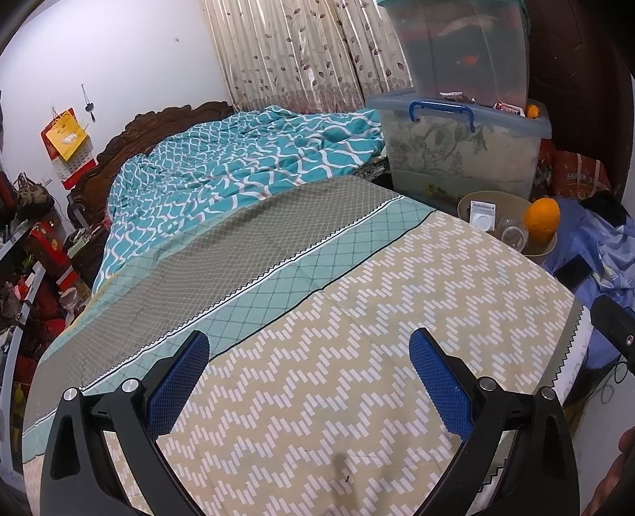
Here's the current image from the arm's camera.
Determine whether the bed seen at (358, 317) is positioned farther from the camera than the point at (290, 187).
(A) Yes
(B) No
(B)
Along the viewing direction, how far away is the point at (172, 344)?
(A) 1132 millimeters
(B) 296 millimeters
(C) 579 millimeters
(B)
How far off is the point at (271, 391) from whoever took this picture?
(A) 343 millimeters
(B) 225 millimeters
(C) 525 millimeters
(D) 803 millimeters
(B)
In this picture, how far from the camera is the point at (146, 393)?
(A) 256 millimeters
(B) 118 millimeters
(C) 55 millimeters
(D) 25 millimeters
(C)
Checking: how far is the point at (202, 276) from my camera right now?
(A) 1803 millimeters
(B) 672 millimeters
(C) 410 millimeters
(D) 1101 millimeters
(C)
